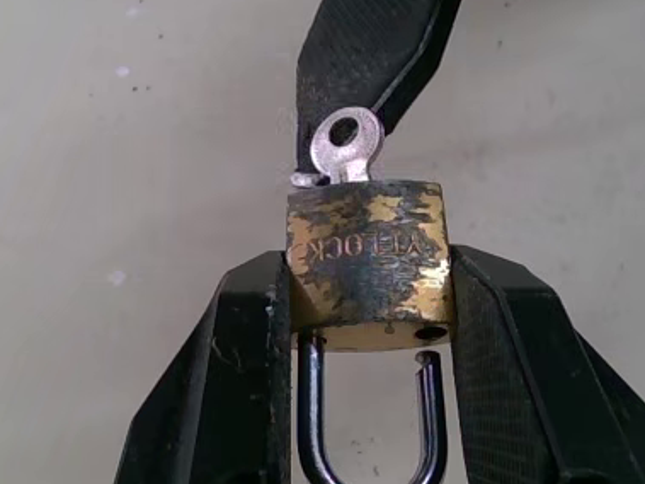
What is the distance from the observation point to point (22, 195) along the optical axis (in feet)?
0.720

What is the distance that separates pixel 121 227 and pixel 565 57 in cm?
15.7

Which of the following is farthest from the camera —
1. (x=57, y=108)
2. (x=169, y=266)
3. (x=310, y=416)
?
(x=57, y=108)

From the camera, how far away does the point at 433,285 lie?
0.311ft

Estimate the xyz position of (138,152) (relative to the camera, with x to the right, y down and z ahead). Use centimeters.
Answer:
(-6.2, -3.0, 22.5)

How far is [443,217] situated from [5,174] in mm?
179

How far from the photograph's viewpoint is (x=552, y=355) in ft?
0.232

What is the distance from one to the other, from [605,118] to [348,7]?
0.124 m

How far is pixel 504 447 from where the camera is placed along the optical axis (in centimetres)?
7.3

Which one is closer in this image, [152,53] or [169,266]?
[169,266]

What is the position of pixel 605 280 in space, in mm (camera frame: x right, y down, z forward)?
(76, 10, 183)

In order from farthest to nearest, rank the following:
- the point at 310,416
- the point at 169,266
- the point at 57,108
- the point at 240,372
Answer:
the point at 57,108 → the point at 169,266 → the point at 310,416 → the point at 240,372

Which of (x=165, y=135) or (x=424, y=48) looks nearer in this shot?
(x=424, y=48)

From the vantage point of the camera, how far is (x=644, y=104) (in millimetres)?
213

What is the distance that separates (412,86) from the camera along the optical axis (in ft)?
0.369

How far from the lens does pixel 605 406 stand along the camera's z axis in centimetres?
6.6

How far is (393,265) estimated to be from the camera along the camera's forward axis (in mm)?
95

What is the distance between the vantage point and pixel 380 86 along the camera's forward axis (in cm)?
11.2

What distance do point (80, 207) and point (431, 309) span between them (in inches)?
6.06

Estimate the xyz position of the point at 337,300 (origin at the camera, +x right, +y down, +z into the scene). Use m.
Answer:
(0.002, 0.008, 0.094)

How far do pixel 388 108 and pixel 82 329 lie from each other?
0.399ft

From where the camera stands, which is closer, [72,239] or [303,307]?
[303,307]

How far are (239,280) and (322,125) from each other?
1.34 inches
